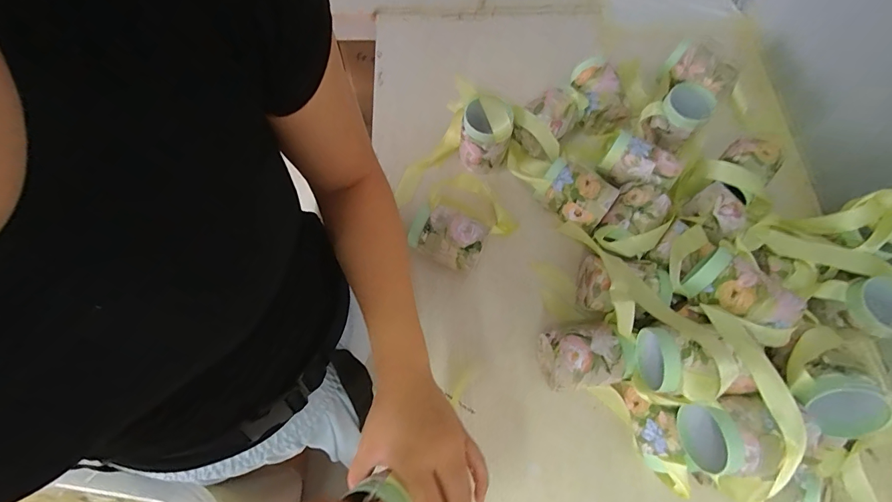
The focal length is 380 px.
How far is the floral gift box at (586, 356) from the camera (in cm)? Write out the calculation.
Edge pixels: (537, 355), (622, 355)
Real size: about 10.5 cm
Size in pixels = 622 - 537 = 85 px
Distance from the camera = focal length * real size / size in pixels = 380 * 10.5 / 85 = 46.9 cm
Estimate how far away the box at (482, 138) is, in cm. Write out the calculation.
Edge pixels: (485, 95), (485, 172)
Real size: about 11.4 cm
Size in pixels = 172 - 95 = 77 px
Distance from the camera = focal length * real size / size in pixels = 380 * 11.4 / 77 = 56.3 cm
